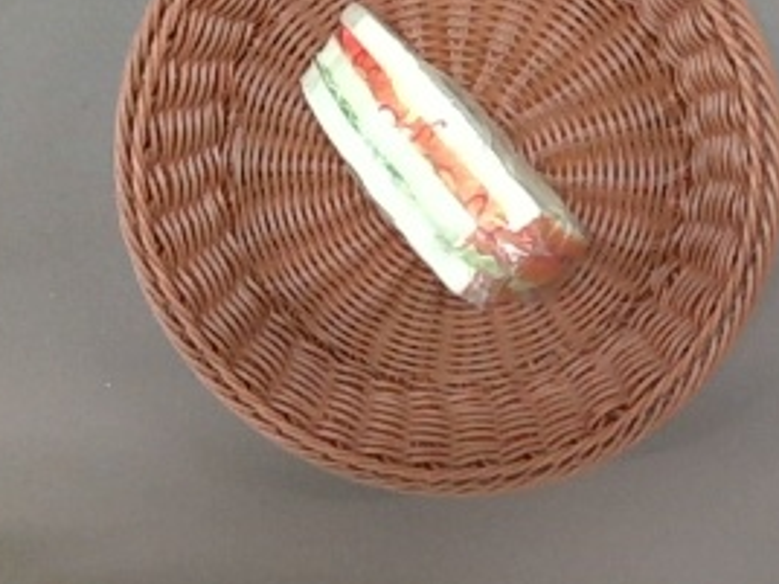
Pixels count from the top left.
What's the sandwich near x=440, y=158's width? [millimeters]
~56 mm
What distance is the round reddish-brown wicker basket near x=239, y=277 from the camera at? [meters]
~0.544 m
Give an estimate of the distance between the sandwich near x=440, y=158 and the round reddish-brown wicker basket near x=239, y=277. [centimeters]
~14.9 cm
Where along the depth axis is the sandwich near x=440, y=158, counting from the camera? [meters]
~0.445 m
